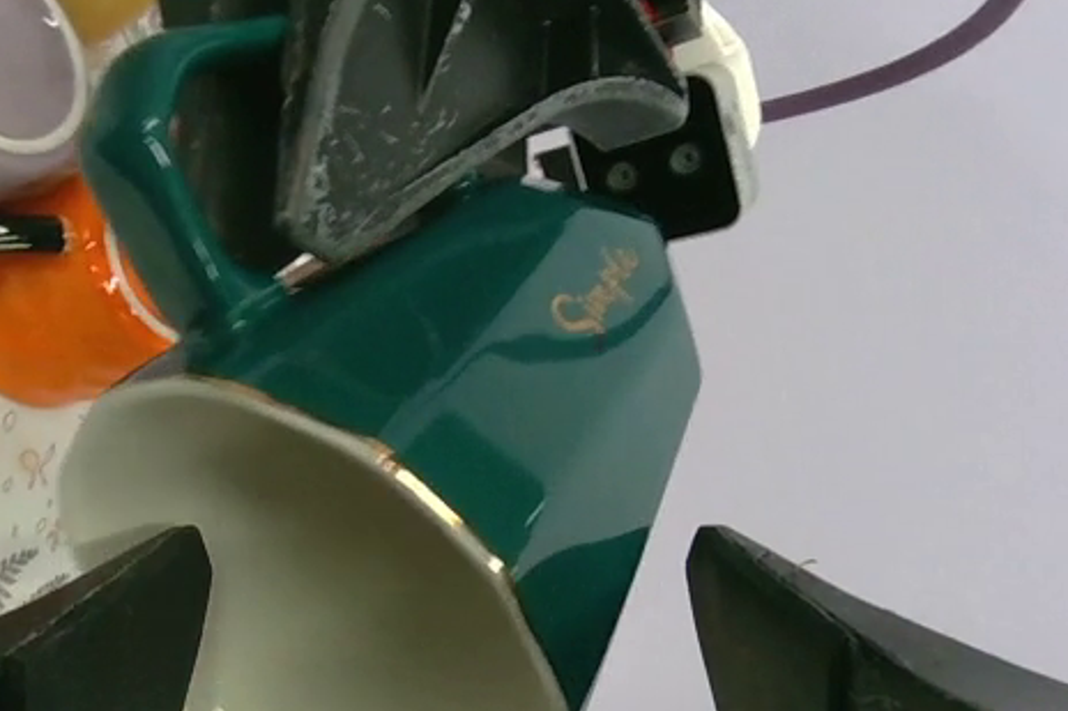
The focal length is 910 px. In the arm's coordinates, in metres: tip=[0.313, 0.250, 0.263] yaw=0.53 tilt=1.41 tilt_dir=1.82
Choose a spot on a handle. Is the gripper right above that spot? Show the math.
Handle: at (199, 286)
Going straight down, the gripper lands at: (440, 552)
Error right in the picture ≈ -0.054 m
Error up in the picture ≈ 0.023 m
Picture right, in the arm's axes = (cos(yaw), sin(yaw)) = (cos(0.53), sin(0.53)) = (0.863, 0.506)
Picture up, in the arm's axes = (-sin(yaw), cos(yaw)) = (-0.506, 0.863)
Move = error right × picture right + error up × picture up = -0.054 × (0.863, 0.506) + 0.023 × (-0.506, 0.863) = (-0.058, -0.007) m
Target = tip + move = (0.313, 0.250) + (-0.058, -0.007) = (0.255, 0.243) m
Length of the move = √((-0.058)² + (-0.007)²) = 0.058 m
Lined up (within 0.02 m)? 0.058 ≥ 0.02, so no
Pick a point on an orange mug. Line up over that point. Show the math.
Orange mug: at (51, 316)
Going straight down, the gripper lands at: (440, 552)
Error right in the picture ≈ 0.045 m (as if seen from straight overhead; perspective puts the point's pixel left of the landing spot)
Error up in the picture ≈ 0.118 m
Picture right, in the arm's axes = (cos(yaw), sin(yaw)) = (cos(0.53), sin(0.53)) = (0.863, 0.506)
Picture up, in the arm's axes = (-sin(yaw), cos(yaw)) = (-0.506, 0.863)
Move = error right × picture right + error up × picture up = 0.045 × (0.863, 0.506) + 0.118 × (-0.506, 0.863) = (-0.021, 0.125) m
Target = tip + move = (0.313, 0.250) + (-0.021, 0.125) = (0.292, 0.375) m
Length of the move = √((-0.021)² + 0.125²) = 0.127 m
Already lined up (within 0.02 m)? 0.127 ≥ 0.02, so no
